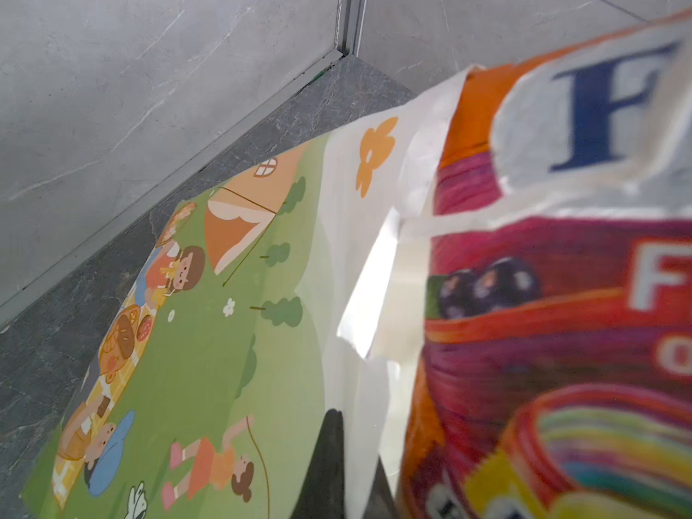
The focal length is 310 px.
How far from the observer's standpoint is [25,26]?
0.729 feet

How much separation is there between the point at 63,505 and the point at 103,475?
0.055 metres

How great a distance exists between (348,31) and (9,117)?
492 millimetres

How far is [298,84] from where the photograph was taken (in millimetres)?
504

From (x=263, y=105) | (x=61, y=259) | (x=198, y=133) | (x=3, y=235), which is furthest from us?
(x=263, y=105)

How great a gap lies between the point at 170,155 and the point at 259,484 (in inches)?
15.06

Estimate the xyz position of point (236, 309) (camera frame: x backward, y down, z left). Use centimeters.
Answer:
(-17.3, 2.6, 6.1)

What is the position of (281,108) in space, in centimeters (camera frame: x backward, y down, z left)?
(-46.6, -21.5, 9.9)

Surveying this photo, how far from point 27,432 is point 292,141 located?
39.7 cm

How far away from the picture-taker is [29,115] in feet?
0.833

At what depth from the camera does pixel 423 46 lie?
0.520 metres

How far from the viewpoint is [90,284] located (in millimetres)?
327

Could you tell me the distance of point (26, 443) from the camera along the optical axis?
26.9 cm

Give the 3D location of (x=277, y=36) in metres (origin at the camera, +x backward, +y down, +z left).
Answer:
(-0.433, -0.297, 0.098)

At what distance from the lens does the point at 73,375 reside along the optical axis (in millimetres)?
293

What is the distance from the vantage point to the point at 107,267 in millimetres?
336

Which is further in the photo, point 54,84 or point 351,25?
point 351,25

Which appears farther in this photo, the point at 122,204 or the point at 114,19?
the point at 122,204

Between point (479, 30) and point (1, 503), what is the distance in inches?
28.57

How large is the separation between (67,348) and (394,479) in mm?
352

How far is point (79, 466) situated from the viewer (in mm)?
218

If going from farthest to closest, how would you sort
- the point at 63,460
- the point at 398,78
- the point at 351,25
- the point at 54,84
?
the point at 398,78 → the point at 351,25 → the point at 54,84 → the point at 63,460

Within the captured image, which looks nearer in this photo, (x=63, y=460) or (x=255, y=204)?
(x=255, y=204)
